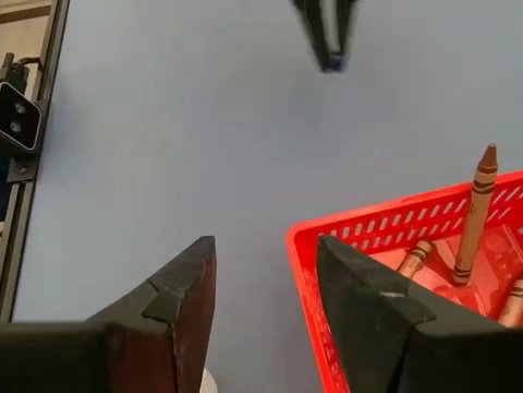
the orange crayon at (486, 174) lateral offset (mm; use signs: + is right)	107
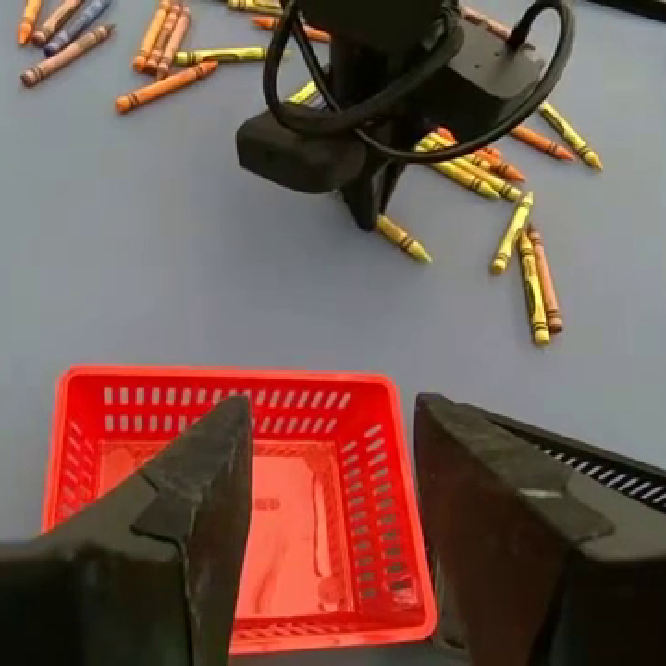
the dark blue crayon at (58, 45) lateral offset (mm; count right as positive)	-166
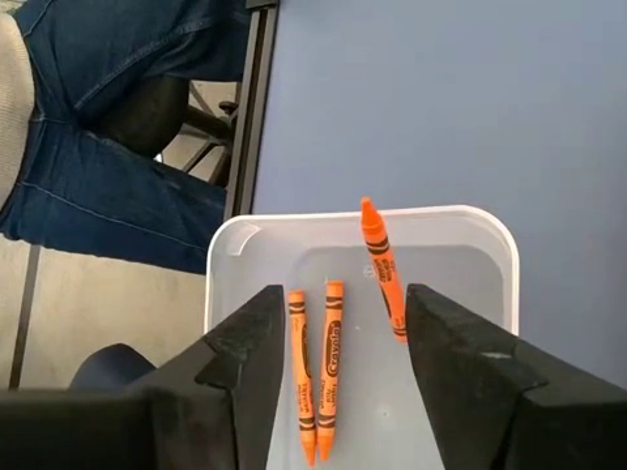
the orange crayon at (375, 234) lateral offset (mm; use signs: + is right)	14
